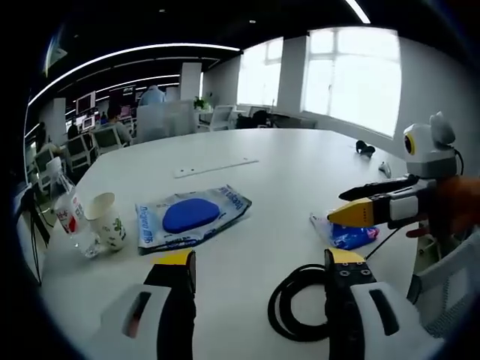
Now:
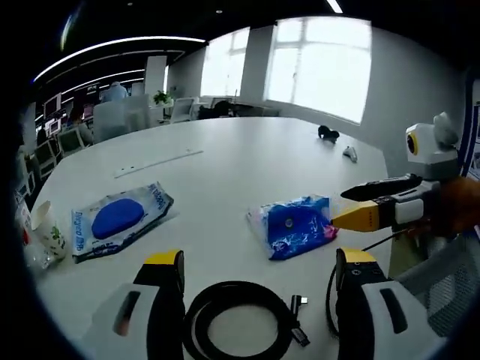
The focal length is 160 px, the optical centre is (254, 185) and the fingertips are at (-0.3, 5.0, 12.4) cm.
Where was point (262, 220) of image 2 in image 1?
[327, 222]
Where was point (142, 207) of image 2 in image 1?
[218, 207]
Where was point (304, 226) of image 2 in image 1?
[354, 228]
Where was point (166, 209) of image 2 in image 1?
[244, 210]
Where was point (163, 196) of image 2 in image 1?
[240, 198]
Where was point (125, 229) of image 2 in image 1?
[202, 226]
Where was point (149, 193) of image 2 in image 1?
[222, 195]
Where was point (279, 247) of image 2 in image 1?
[338, 243]
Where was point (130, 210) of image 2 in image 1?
[204, 209]
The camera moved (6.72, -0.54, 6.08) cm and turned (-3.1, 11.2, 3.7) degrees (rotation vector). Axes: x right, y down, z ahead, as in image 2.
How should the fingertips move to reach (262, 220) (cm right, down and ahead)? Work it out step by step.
In image 1: (327, 222)
Lens distortion: too large to triangulate
Depth by eye ≈ 21.3 cm
Right of the camera ≈ 1.0 cm
Down from the camera ≈ 4.8 cm
Offset = (right, down, depth) - fingertips = (1.0, 4.8, 21.3) - (-0.3, 5.0, 12.4) = (1.3, -0.2, 8.9) cm
Would closing now pinch that exact spot? no
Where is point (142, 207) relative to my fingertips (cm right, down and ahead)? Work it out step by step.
In image 1: (218, 207)
Lens distortion: too large to triangulate
Depth by eye ≈ 22.3 cm
Right of the camera ≈ -19.3 cm
Down from the camera ≈ 3.8 cm
Offset = (right, down, depth) - fingertips = (-19.3, 3.8, 22.3) - (-0.3, 5.0, 12.4) = (-19.0, -1.2, 9.9) cm
Would closing now pinch that exact spot? no
